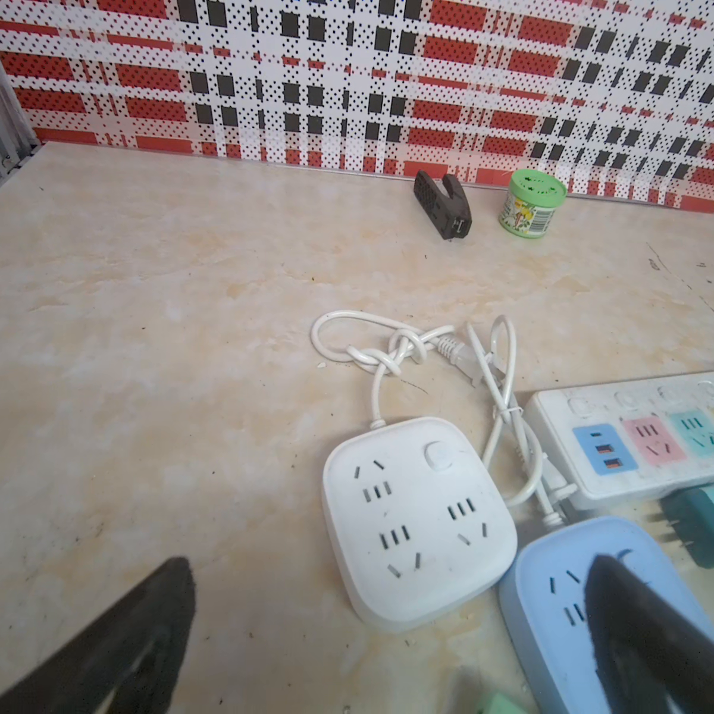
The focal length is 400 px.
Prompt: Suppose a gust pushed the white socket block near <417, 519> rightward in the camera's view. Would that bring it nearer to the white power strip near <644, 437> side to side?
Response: yes

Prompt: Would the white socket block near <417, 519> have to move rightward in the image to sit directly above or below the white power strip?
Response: yes

